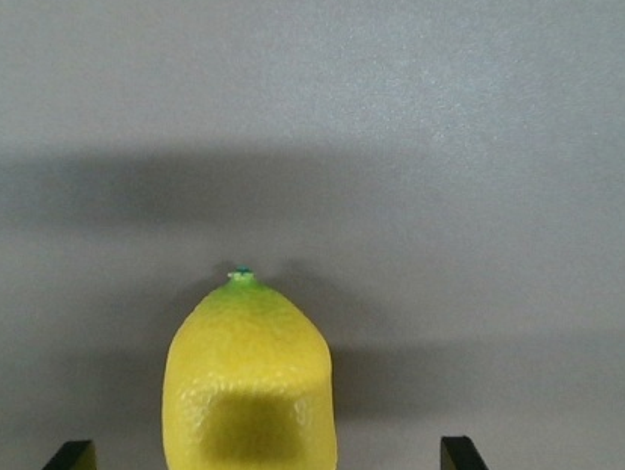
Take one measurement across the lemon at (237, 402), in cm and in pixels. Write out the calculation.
Real size ≈ 5.4 cm
Opposite edges: (164, 408), (331, 396)
Size in pixels = √((331 - 164)² + (408 - 396)²) = 167 px
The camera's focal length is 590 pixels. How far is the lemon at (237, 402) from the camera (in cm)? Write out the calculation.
Distance = focal length · real size / size in pixels = 590 · 5.4 / 167 = 19.1 cm
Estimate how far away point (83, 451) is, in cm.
14.2
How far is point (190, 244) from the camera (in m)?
0.226
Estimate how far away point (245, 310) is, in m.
0.197
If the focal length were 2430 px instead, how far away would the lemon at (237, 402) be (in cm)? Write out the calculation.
Distance = focal length · real size / size in pixels = 2430 · 5.4 / 167 = 78.6 cm
